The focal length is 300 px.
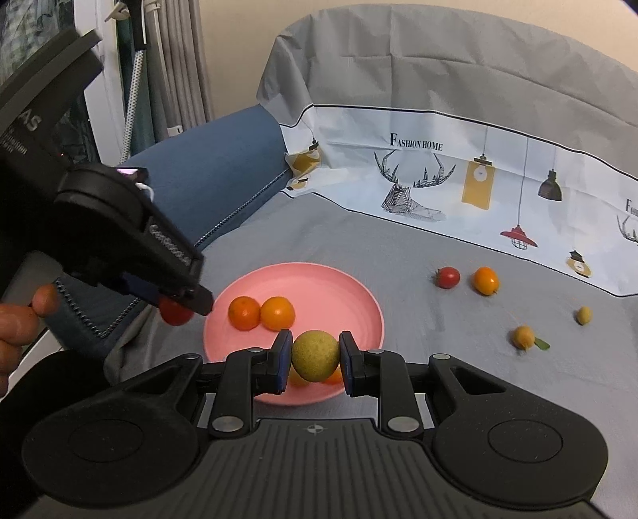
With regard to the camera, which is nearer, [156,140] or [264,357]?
[264,357]

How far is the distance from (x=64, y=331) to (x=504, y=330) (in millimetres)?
522

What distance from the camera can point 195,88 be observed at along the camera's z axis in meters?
0.855

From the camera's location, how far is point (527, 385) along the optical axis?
25.8cm

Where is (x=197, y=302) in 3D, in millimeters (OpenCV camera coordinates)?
(-79, 23, 187)

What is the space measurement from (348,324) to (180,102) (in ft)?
3.041

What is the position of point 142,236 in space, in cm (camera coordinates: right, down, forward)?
(-7.0, -1.3, 10.6)

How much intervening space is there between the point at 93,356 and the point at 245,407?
0.318m

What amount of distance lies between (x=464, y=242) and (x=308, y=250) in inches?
10.52

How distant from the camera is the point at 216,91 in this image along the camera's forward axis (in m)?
0.926

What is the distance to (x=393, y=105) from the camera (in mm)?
563

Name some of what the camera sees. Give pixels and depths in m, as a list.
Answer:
- leafed yellow fruit [523,337]: 0.291 m
- plate [319,279]: 0.390 m
- cherry tomato [447,277]: 0.382 m
- small orange fruit [485,280]: 0.364 m
- round yellow-green fruit [315,355]: 0.121 m

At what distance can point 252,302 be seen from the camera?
0.336m

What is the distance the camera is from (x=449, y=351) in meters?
0.312

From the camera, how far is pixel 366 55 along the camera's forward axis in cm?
52.8

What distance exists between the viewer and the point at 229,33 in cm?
75.7

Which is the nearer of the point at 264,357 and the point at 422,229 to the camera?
the point at 264,357
